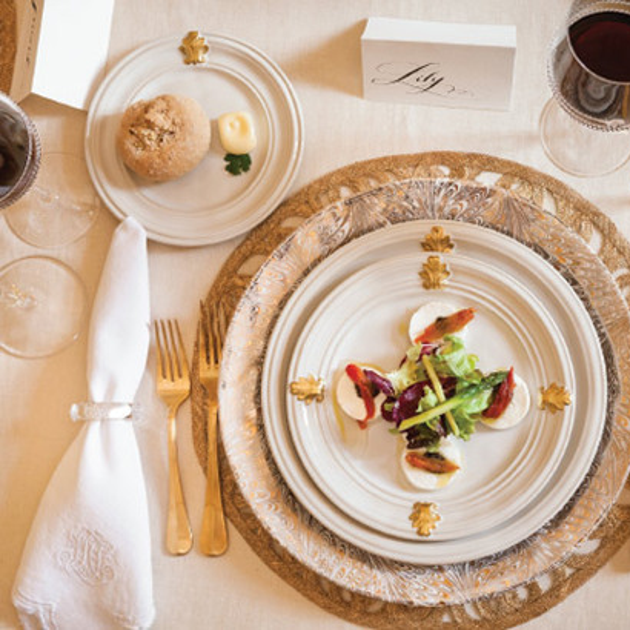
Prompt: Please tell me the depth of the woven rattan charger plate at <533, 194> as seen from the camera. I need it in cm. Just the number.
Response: 83.4

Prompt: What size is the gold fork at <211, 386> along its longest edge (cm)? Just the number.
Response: 20.0

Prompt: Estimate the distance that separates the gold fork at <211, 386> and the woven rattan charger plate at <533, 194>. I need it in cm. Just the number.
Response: 30.1

